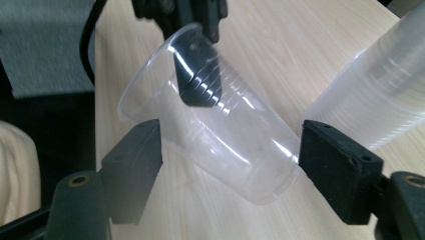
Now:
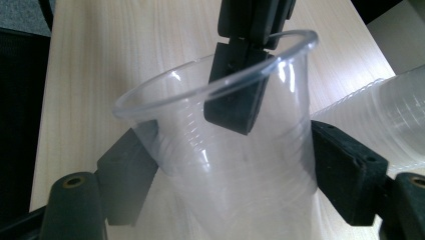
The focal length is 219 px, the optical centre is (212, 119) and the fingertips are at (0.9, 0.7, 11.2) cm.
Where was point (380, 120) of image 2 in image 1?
[369, 85]
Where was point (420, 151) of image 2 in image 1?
[418, 104]
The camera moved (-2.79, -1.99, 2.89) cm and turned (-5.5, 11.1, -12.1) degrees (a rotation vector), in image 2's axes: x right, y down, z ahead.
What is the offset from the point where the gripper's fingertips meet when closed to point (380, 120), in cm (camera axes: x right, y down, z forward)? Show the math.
Match in image 1: (369, 85)
Lens distortion: small
Without the rotation = (369, 85) rotated by (5.5, -11.1, 12.1) degrees = (319, 95)
Disparity in x = 319 - 380 = -61 px
Pixels from centre = 319 - 212 = 107 px
Depth = (focal length × move right - pixels from centre × move ahead) / disparity = (219 × (-2.79) - 107 × 2.89) / (-61) = (-611.01 - 309.23) / (-61) = -920.24 / (-61) = 15.1 cm
Right of the camera ≈ 11.8 cm
Down from the camera ≈ 0.1 cm
Offset = (right, down, depth) - fingertips = (11.8, 0.1, 15.1) - (0.9, 0.7, 11.2) = (10.9, -0.6, 3.9) cm
Would closing now pinch that exact spot? no
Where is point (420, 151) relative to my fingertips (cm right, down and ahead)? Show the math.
Match in image 1: (418, 104)
Lens distortion: small
Without the rotation = (418, 104) rotated by (5.5, -11.1, 12.1) degrees = (351, 120)
Disparity in x = 351 - 420 = -69 px
Pixels from centre = 351 - 212 = 139 px
Depth = (focal length × move right - pixels from centre × move ahead) / disparity = (219 × (-2.79) - 139 × 2.89) / (-69) = (-611.01 - 401.71) / (-69) = -1012.72 / (-69) = 14.7 cm
Right of the camera = (x - centre x) × depth / focal length = (420 - 212) × 14.7 / 219 = 14.0 cm
Down from the camera = (y - centre y) × depth / focal length = (151 - 119) × 14.7 / 219 = 2.1 cm
Offset = (right, down, depth) - fingertips = (14.0, 2.1, 14.7) - (0.9, 0.7, 11.2) = (13.1, 1.4, 3.5) cm
Would closing now pinch that exact spot? no
